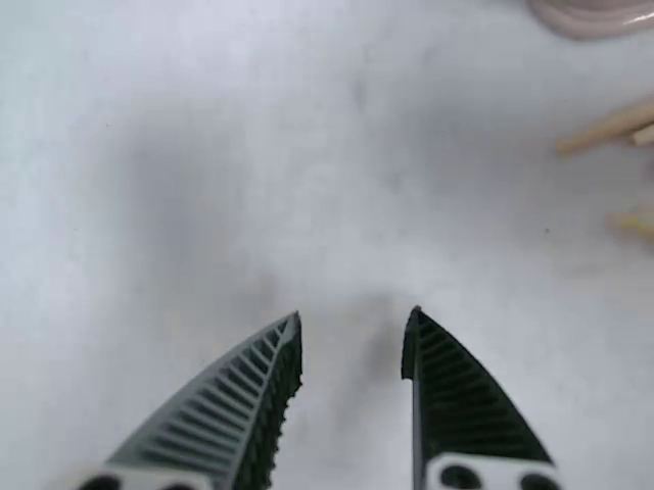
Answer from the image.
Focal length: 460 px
What distance is the point at [85, 368] from the camera at?
Answer: Somewhere near 20.7 centimetres.
At what distance from the camera does the point at [411, 213] appear?
Answer: Around 16.5 centimetres.
Along the viewing direction, how far away is the point at [384, 154]?
Answer: Around 17.0 centimetres.
Tell me how far into the scene the point at [32, 197] sits, measured from the camera.
Answer: The camera is 22.3 centimetres from the point at [32, 197].
I want to know how far the point at [434, 19] is from the point at [85, 368].
Answer: Close to 20.5 centimetres.
Could you estimate how far the point at [83, 364] is from the camera?
Answer: Roughly 20.8 centimetres.
